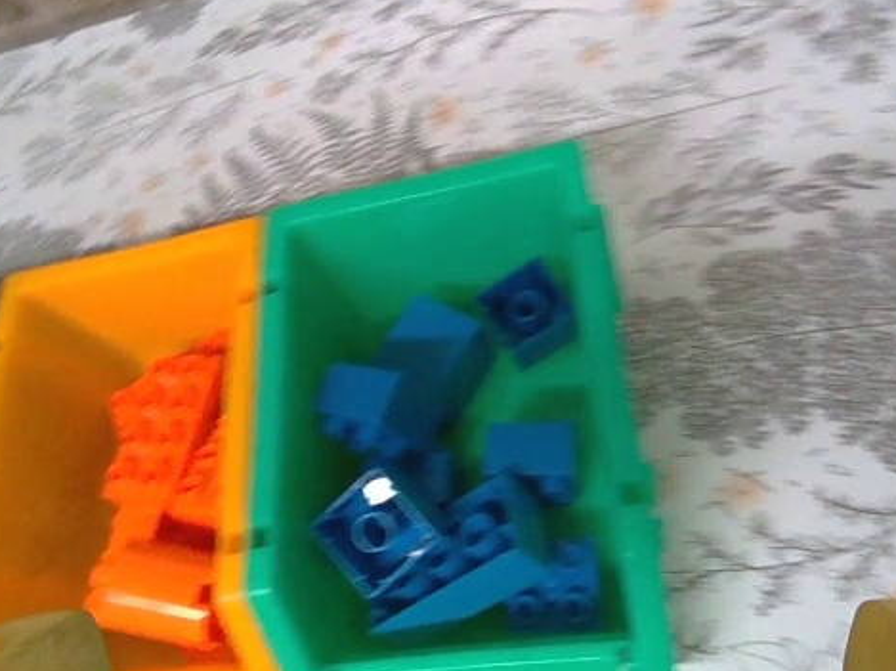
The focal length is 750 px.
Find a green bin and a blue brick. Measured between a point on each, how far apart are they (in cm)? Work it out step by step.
Green bin: pixel (354, 253), depth ≈ 29.0 cm
Blue brick: pixel (528, 304), depth ≈ 30.0 cm
Offset across the image ≈ 7.1 cm
Depth offset = 30.0 − 29.0 = 1.0 cm
Straight-line distance = √(offset across the image² + depth offset²) = √(7.1² + 1.0²) = 7.2 cm
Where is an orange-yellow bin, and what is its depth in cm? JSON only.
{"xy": [77, 329], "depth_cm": 32.4}
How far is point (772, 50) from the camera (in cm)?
34.1
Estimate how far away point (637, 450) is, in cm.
20.8
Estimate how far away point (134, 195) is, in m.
0.421
